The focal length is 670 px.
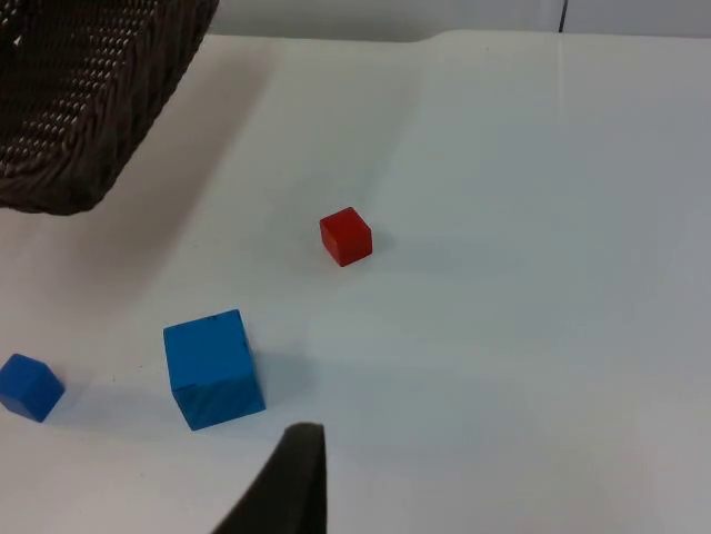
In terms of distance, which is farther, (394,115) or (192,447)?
(394,115)

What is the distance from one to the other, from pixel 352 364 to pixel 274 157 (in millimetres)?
234

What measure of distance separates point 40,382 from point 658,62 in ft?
2.020

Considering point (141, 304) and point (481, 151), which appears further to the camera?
point (481, 151)

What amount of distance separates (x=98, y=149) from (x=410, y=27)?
1.418 feet

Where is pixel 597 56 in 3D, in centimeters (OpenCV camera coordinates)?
(24.2, -22.9, 68.1)

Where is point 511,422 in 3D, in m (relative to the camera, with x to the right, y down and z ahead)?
(0.098, 0.085, 0.425)

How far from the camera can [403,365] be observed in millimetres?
456

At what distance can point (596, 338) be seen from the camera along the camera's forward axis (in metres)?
0.462

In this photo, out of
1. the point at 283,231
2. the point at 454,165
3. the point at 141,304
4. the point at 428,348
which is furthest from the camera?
the point at 454,165

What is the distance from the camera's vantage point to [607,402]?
1.413ft

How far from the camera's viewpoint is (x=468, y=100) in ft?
2.113

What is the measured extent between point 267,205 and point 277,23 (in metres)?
0.292

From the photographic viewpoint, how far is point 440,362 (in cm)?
45.7

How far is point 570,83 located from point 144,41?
15.89 inches

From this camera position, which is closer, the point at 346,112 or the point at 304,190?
the point at 304,190

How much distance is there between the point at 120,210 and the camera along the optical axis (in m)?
0.569

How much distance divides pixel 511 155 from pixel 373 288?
190 mm

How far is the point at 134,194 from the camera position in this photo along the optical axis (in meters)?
0.581

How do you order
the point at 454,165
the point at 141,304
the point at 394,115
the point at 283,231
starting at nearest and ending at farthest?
the point at 141,304 < the point at 283,231 < the point at 454,165 < the point at 394,115

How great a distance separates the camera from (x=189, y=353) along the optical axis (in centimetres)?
41.1

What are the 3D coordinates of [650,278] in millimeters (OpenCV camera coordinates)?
(214, -5, 493)

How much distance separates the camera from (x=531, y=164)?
1.908 feet
